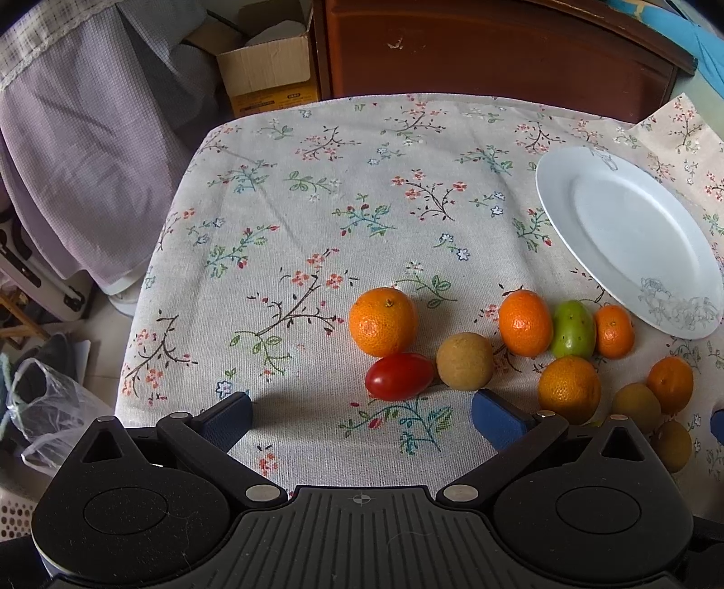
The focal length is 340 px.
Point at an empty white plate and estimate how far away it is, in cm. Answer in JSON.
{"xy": [629, 235], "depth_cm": 20.0}
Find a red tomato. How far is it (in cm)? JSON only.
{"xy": [398, 377], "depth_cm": 14.3}
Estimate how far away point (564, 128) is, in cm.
28.8
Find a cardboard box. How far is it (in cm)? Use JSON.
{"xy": [267, 68], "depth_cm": 34.4}
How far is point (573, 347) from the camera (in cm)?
14.3
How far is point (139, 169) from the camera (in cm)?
34.8
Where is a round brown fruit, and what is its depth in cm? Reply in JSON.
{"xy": [464, 361], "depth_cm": 13.9}
